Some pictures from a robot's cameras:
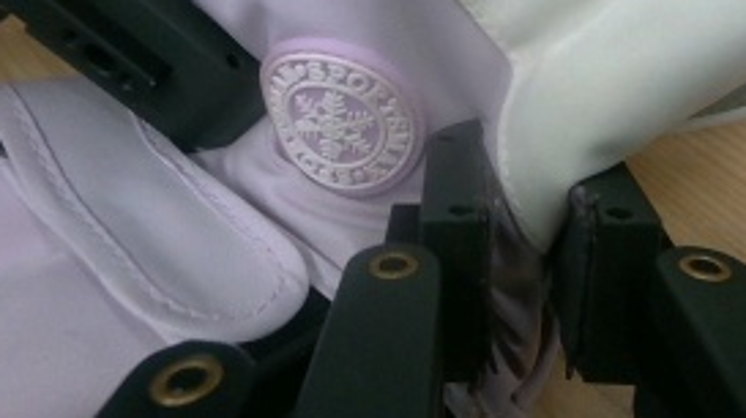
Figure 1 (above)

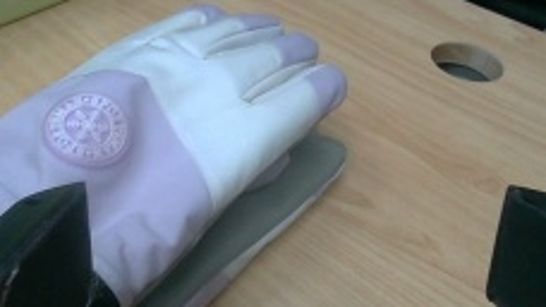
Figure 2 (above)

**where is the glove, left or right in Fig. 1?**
right

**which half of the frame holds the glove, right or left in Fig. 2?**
left

